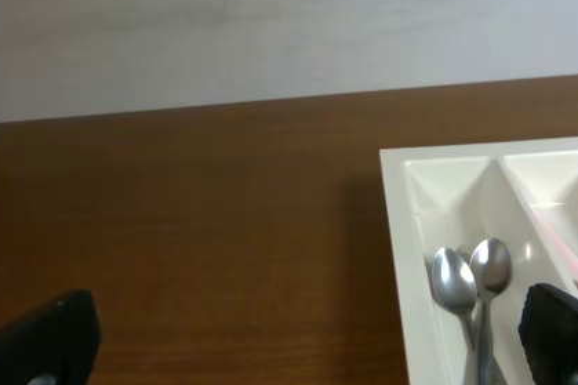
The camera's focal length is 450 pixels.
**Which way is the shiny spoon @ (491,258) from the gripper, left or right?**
right

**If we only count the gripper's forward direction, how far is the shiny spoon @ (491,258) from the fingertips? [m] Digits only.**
0.165

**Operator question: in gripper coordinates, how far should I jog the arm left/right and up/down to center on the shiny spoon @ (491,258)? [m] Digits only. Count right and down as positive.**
0.119, 0.123

